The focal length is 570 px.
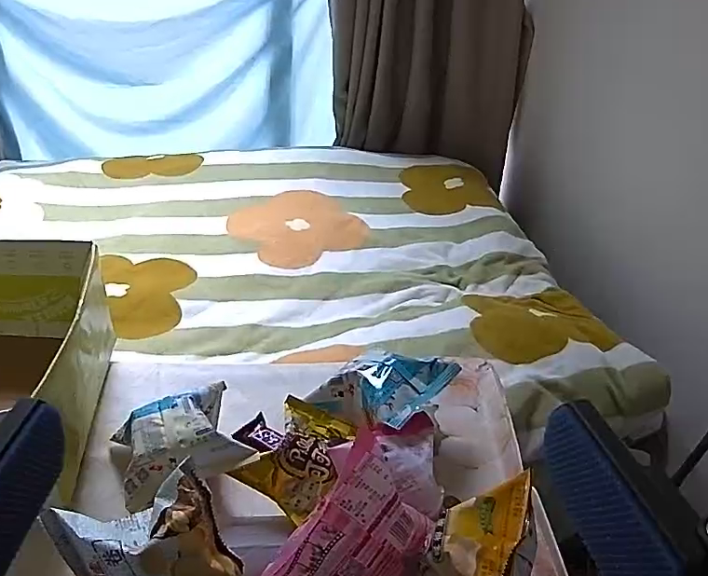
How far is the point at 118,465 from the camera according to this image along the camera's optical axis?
0.437 meters

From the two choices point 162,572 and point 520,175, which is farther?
point 520,175

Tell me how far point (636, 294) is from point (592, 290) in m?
0.163

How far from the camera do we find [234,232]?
111.1 centimetres

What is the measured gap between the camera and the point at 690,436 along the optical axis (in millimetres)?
802

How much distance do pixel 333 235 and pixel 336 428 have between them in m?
0.697

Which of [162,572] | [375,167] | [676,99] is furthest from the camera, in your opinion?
[375,167]

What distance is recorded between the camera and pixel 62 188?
119.1cm

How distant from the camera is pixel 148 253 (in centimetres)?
103.0

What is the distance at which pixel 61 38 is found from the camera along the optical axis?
1361 millimetres

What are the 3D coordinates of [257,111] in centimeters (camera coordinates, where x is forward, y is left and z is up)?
(160.8, 27.9, 51.6)

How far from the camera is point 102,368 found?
1.682 ft

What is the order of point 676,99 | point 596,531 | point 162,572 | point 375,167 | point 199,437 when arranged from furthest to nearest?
point 375,167, point 676,99, point 199,437, point 162,572, point 596,531

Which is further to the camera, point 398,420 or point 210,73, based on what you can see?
point 210,73

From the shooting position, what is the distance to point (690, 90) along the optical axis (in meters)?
0.767

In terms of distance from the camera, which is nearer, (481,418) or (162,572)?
(162,572)

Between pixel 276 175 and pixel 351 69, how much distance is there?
38.0 cm

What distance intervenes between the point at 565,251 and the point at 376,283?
528 mm

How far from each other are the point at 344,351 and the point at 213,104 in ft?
3.512

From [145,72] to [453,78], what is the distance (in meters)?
0.866

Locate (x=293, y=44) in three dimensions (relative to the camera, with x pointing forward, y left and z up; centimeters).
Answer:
(151.7, 16.3, 68.9)

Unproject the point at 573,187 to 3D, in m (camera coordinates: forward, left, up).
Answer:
(1.216, -0.499, 0.217)

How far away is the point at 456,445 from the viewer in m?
0.503
